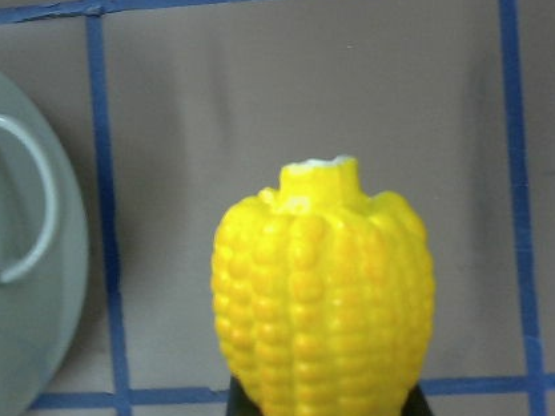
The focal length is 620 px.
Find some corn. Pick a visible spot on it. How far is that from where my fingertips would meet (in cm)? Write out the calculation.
Where the fingertips would meet: pixel (321, 402), depth ≈ 16.0 cm
Corn: pixel (321, 281), depth ≈ 13.1 cm
Forward = object depth - fingertip depth = 13.1 - 16.0 = -2.9 cm
Right of the fingertips ≈ -0.2 cm
Down from the fingertips ≈ -3.6 cm
Straight-line distance = sqrt(forward^2 + right^2 + down^2) = sqrt((-2.9)^2 + (-0.2)^2 + (-3.6)^2) = 4.6 cm
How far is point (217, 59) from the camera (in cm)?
36.2
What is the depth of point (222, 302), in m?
0.143
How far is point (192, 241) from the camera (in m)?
0.367
